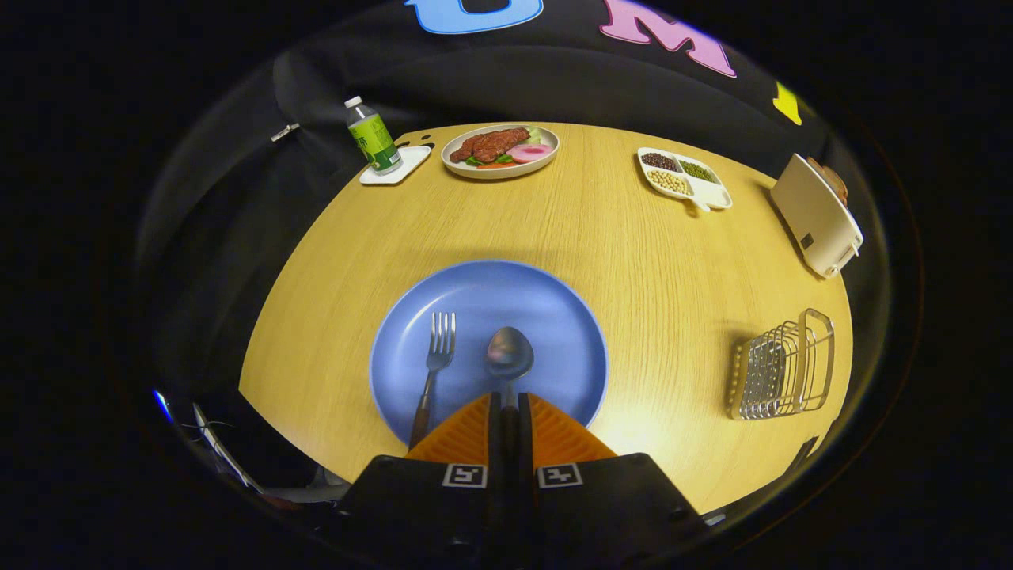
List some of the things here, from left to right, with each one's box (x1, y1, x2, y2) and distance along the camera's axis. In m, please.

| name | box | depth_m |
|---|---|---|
| green bottle | [345, 96, 402, 175] | 0.304 |
| white divided tray | [359, 146, 431, 184] | 0.442 |
| blue plate | [370, 260, 608, 444] | 0.206 |
| fork with brown handle | [408, 312, 456, 449] | 0.230 |
| white oval plate | [441, 124, 560, 180] | 0.390 |
| cooked meat | [450, 127, 530, 163] | 0.373 |
| white divided tray | [638, 147, 733, 209] | 0.289 |

